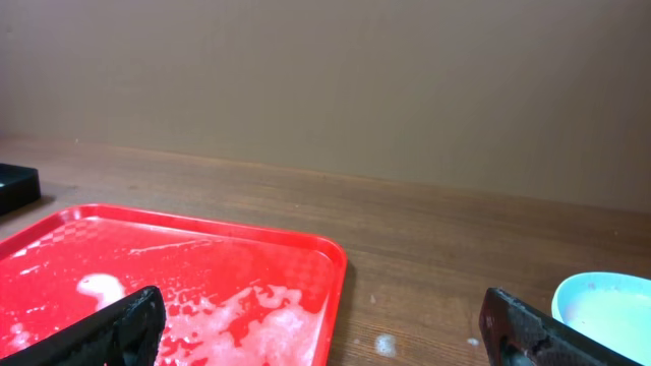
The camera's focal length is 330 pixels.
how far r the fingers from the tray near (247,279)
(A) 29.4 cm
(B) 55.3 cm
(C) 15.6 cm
A
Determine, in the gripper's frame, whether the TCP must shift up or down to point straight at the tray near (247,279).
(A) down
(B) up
A
